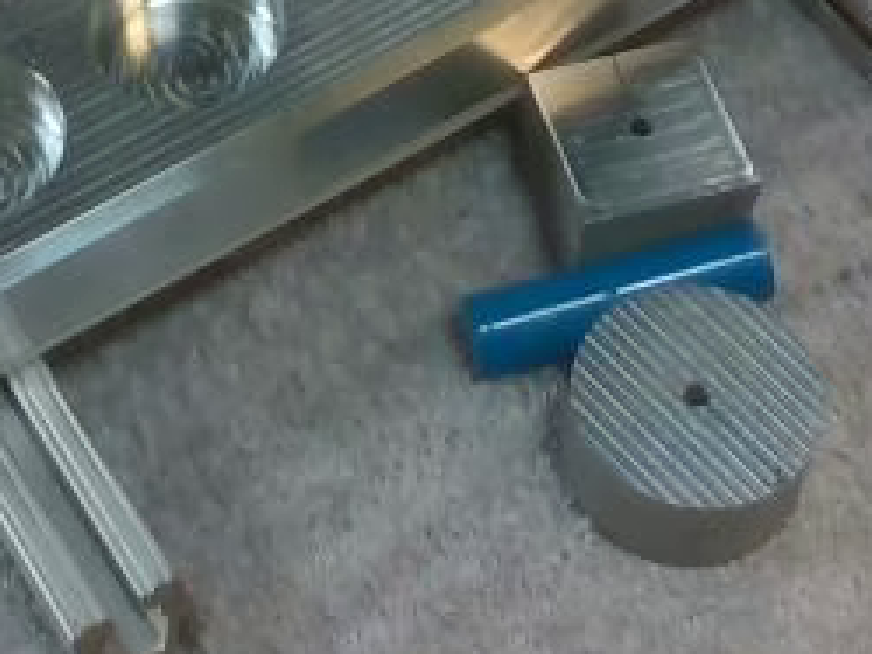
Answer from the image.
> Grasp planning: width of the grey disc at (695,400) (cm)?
It measures about 4.8 cm.
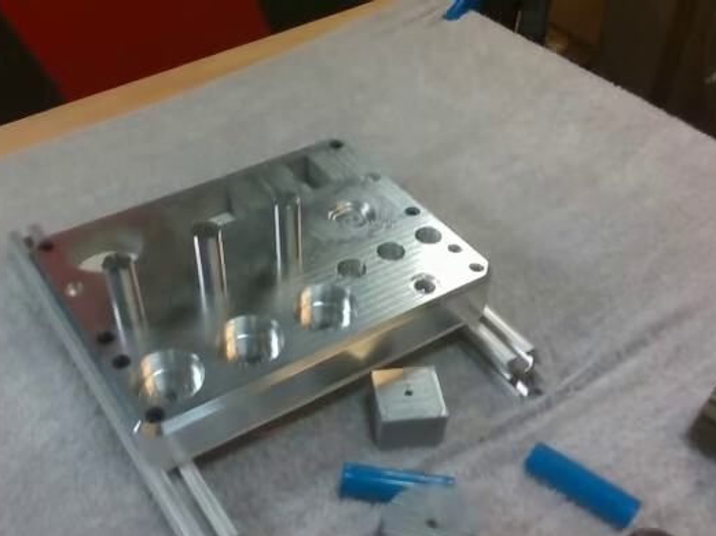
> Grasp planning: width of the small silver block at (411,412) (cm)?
It measures about 4.3 cm.
